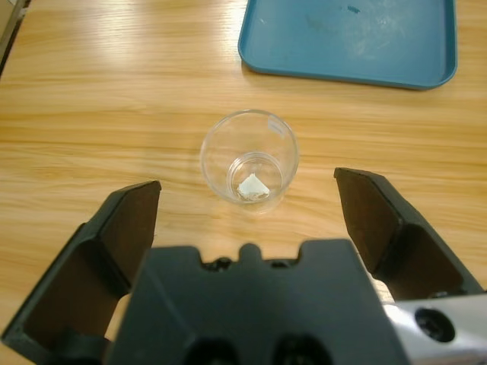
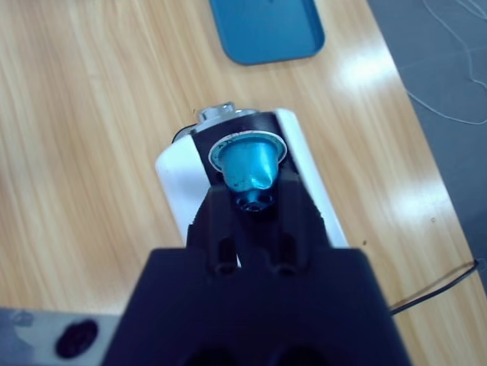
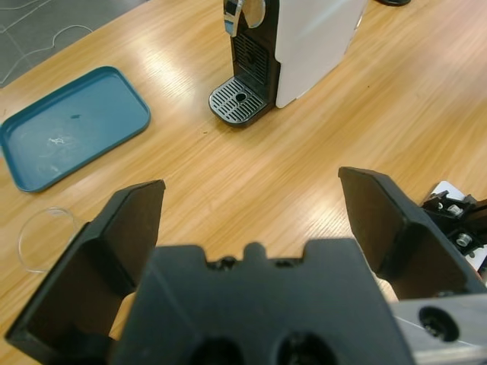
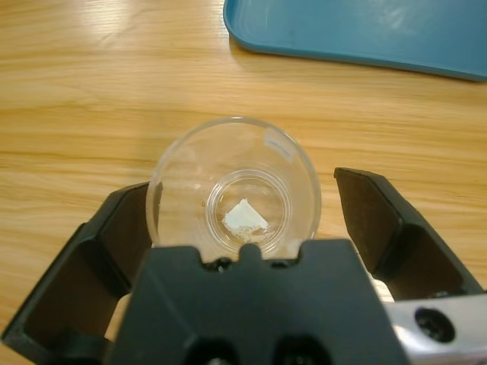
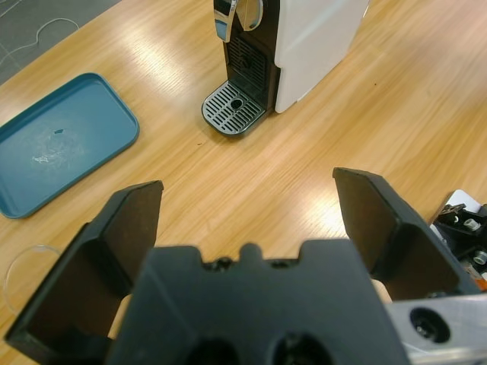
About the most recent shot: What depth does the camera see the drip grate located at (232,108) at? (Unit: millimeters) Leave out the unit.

348

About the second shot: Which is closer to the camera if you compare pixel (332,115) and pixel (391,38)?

pixel (332,115)

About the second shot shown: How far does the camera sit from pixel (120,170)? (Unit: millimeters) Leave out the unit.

331

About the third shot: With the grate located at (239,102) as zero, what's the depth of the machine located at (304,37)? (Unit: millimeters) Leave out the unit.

-83

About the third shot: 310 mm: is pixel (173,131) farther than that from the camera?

yes

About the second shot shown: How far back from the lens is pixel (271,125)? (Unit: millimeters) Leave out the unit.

138

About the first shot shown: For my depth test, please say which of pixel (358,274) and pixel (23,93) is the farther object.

pixel (23,93)

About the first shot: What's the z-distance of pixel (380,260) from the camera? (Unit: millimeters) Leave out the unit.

82

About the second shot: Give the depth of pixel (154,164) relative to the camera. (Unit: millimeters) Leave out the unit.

339

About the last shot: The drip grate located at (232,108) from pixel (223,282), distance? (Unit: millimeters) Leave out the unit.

337

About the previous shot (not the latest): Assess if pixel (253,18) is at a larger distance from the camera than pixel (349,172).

yes

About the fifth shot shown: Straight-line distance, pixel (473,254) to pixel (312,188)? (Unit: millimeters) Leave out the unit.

210

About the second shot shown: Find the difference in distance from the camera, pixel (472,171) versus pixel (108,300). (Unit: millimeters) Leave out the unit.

1055

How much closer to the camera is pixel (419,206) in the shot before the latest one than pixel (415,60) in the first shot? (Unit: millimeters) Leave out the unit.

85

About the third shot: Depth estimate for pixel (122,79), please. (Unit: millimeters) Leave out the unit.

424

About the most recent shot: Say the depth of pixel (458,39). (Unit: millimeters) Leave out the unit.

418

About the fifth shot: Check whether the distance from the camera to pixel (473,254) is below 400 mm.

yes

